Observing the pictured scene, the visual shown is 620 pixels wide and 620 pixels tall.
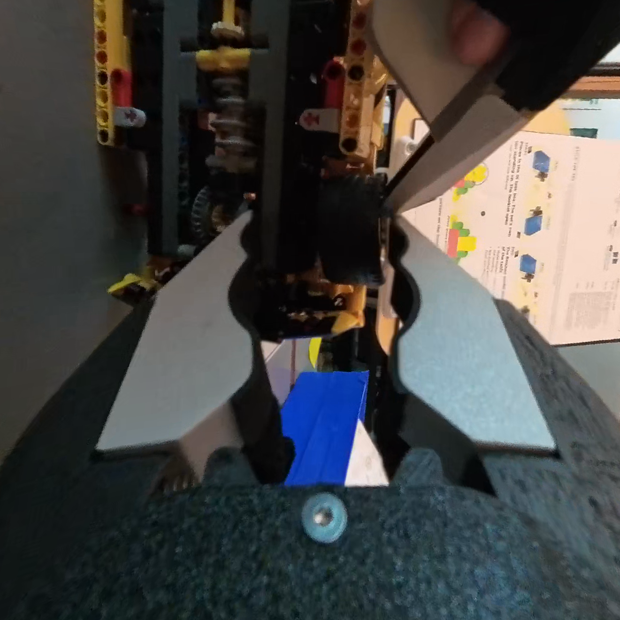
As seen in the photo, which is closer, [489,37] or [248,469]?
[248,469]

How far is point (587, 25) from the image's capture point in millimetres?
72

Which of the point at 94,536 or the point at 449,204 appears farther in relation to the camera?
the point at 449,204

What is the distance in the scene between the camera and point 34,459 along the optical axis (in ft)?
0.218

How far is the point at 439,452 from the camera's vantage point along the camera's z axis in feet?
0.229

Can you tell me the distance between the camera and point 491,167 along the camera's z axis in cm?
42.7

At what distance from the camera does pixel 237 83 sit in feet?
0.436

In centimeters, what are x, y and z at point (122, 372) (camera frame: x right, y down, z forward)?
(-3.7, 1.1, 7.9)

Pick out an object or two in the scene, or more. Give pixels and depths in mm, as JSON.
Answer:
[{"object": "black tyre", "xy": [350, 230], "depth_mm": 128}, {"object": "printed sheet", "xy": [562, 245], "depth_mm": 478}]

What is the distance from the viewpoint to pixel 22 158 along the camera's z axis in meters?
0.136

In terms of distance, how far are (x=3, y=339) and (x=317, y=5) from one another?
160 mm

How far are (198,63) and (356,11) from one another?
0.206ft

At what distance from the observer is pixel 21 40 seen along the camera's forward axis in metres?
0.126

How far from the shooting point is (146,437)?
68mm

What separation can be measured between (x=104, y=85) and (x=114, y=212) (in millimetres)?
56

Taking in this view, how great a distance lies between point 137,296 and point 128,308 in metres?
0.029

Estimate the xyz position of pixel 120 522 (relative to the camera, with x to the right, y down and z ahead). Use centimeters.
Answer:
(-2.4, 2.7, 5.5)

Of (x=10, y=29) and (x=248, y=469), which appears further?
(x=10, y=29)
